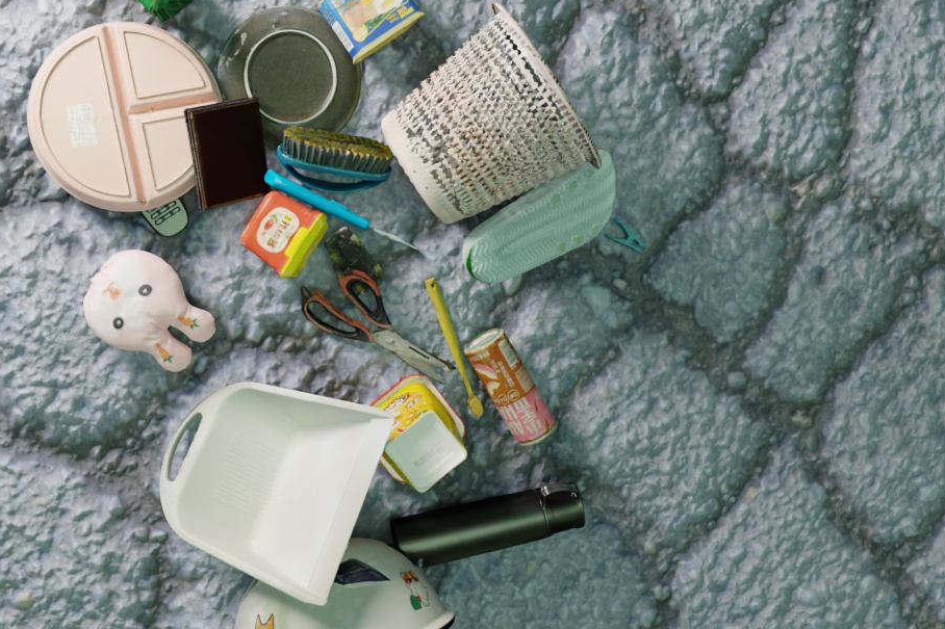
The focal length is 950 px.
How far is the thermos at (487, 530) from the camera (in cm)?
121.7
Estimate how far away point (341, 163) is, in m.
1.14
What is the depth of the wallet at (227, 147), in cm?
114.0
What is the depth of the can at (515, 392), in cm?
121.5
